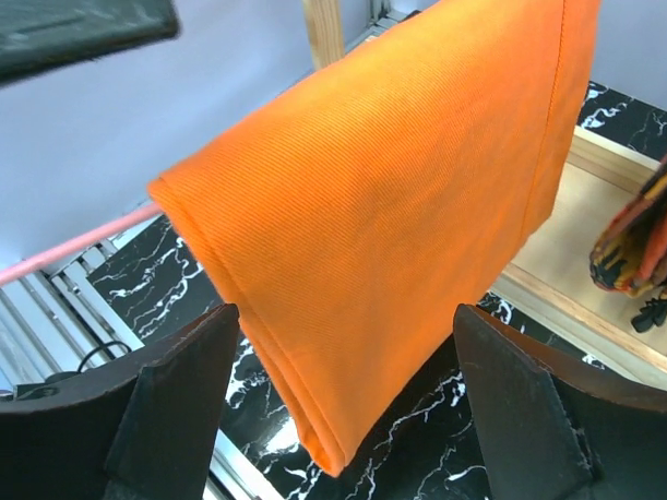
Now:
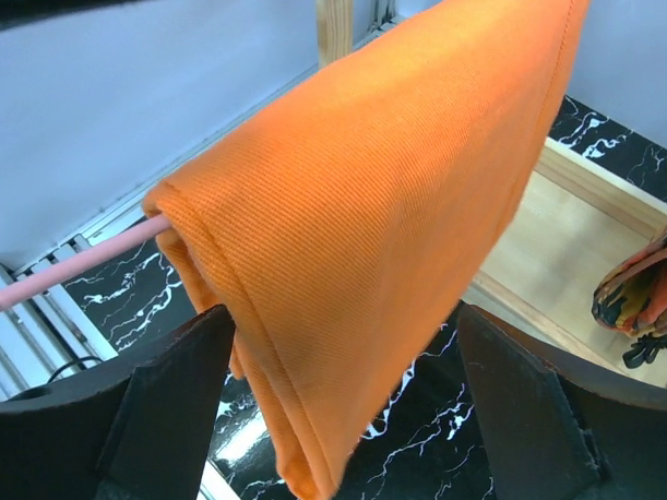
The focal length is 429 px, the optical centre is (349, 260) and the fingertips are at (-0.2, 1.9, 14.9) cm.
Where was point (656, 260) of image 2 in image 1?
[638, 212]
